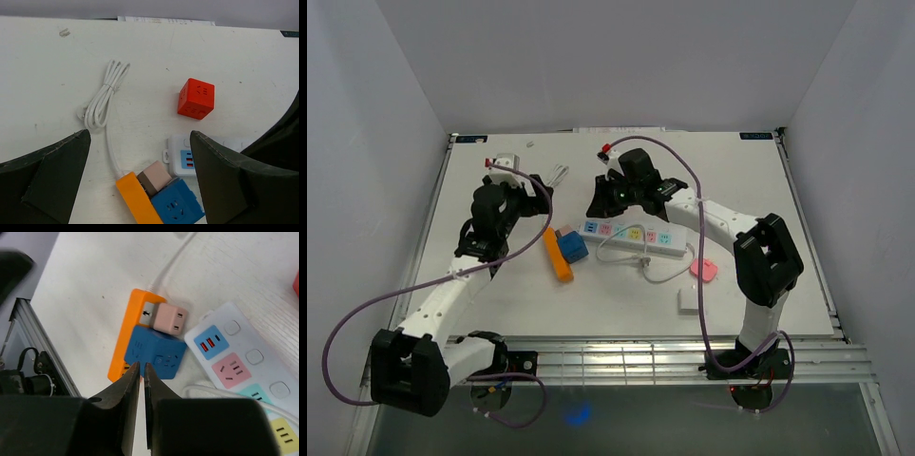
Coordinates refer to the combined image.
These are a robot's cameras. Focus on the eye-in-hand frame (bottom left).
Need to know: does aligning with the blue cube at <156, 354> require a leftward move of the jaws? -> no
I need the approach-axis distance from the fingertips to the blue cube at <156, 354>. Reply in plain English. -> Only counting the approach direction, the blue cube at <156, 354> is forward of the fingertip plane by 6.1 centimetres.
